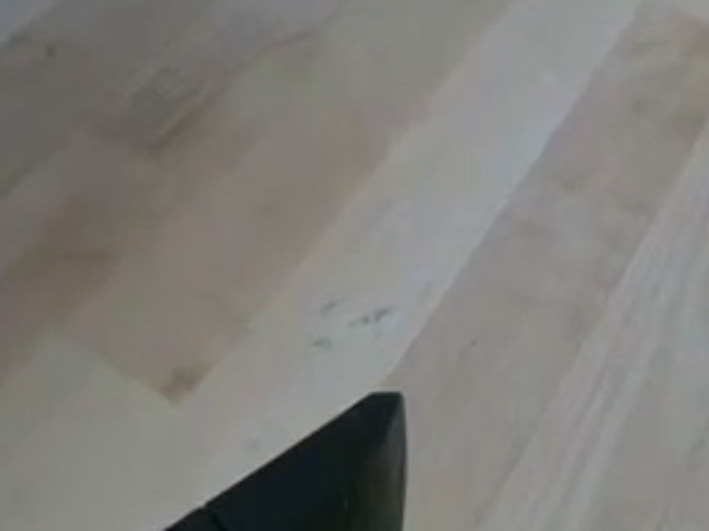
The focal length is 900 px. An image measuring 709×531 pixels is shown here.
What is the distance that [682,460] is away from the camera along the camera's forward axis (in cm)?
26.5

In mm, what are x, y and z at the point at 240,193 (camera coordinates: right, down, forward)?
(-37, -25, 317)

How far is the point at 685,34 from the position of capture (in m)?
0.360

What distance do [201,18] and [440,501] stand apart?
209 millimetres

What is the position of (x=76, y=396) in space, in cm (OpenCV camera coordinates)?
(-7.9, 3.8, 27.9)

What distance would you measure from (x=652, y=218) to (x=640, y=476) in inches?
3.82

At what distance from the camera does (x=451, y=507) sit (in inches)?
10.20

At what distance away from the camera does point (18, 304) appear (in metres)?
0.295

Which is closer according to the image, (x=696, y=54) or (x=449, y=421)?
(x=449, y=421)

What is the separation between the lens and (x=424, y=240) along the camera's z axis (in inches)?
12.10

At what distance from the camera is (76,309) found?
29.4 centimetres

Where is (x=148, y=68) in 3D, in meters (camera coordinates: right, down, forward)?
(-0.073, -0.072, 0.346)

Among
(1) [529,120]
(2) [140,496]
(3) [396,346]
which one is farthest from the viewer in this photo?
(1) [529,120]

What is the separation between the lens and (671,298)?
0.295 metres

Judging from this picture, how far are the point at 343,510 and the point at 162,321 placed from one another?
0.718 ft

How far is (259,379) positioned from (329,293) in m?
0.036

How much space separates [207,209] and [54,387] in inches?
2.92

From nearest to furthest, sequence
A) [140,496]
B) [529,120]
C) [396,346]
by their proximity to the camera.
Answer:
[140,496]
[396,346]
[529,120]

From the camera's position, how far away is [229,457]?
0.268m

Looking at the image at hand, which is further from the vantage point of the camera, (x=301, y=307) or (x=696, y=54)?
(x=696, y=54)

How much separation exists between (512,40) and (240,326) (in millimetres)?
162

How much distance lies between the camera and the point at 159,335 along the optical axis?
0.949 feet

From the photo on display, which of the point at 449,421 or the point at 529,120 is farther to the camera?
the point at 529,120
